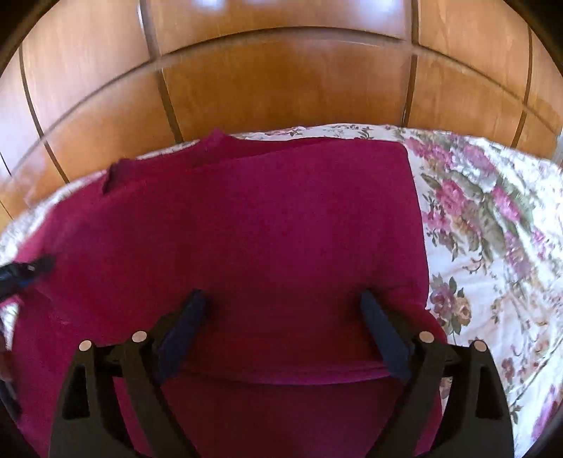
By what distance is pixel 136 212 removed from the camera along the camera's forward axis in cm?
13.7

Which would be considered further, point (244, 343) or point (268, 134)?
point (268, 134)

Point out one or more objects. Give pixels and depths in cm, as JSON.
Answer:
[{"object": "folded garment", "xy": [264, 229], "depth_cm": 12.4}]

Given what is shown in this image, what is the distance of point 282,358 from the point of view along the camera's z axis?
89mm

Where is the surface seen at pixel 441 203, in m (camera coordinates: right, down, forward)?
(0.139, -0.026, 0.148)

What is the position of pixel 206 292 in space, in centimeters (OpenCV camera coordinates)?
(-4.1, 3.3, 11.2)

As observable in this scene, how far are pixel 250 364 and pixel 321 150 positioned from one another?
5.40 inches

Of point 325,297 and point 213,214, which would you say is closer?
point 325,297

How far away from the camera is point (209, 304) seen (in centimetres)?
10.9

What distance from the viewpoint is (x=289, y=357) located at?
0.294ft

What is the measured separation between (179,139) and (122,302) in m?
0.277

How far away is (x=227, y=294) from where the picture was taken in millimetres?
112

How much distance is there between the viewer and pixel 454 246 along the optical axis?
12.1 centimetres

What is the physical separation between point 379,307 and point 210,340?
0.085m

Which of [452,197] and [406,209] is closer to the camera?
[406,209]

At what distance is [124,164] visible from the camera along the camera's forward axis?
0.189 meters

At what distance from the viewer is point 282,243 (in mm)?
120

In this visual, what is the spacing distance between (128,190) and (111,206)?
2.1 cm
